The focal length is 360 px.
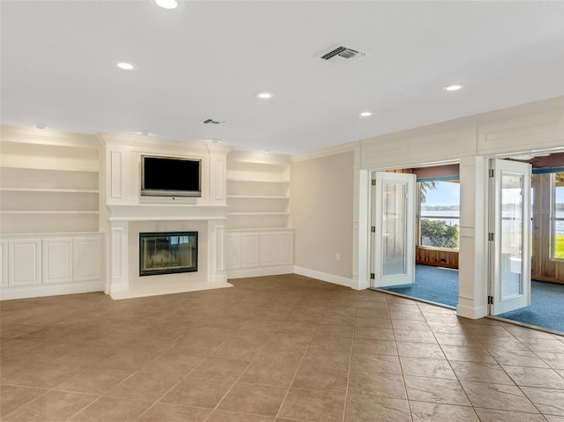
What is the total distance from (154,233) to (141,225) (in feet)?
0.78

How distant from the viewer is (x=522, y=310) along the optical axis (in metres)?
4.86

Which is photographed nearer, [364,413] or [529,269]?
[364,413]

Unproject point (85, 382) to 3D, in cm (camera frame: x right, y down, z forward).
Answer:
(-153, 133, 279)

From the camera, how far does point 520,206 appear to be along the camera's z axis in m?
4.89

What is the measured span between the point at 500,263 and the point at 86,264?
19.7 feet

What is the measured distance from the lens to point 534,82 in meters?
3.22

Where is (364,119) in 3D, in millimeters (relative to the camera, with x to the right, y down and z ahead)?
(1045, -1169, 4573)

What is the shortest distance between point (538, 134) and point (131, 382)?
15.1 feet

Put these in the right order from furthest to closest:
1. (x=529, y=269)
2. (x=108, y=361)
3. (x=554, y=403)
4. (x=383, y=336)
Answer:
(x=529, y=269) → (x=383, y=336) → (x=108, y=361) → (x=554, y=403)

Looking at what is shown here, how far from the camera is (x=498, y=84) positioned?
10.7 feet

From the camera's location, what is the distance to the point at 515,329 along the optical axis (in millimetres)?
4063

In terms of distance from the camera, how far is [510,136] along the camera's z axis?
4087mm

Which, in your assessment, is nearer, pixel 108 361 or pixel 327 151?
pixel 108 361

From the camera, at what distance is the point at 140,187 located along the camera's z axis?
581 centimetres

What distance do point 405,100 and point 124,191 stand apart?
4.31 m

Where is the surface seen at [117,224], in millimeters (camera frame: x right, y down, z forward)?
(-2540, 204, 5561)

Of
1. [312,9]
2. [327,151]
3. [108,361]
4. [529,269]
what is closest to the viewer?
[312,9]

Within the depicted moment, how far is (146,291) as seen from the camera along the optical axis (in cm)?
572

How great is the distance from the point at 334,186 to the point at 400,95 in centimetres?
314

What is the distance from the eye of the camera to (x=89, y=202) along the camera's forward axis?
5992 mm

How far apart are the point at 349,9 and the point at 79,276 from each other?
551 centimetres

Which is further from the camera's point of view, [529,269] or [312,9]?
[529,269]
